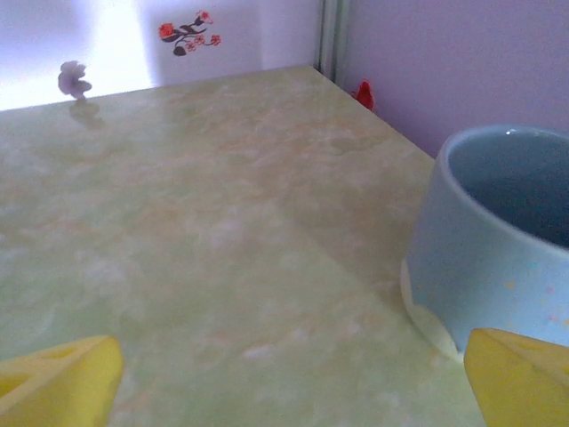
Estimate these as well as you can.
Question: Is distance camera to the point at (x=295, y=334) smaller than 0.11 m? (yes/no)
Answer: no

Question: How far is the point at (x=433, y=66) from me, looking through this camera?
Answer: approximately 0.335 m

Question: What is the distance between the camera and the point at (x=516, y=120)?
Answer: approximately 0.273 m

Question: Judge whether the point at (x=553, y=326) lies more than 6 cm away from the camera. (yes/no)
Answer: yes

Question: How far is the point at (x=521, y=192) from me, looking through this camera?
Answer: approximately 0.170 m

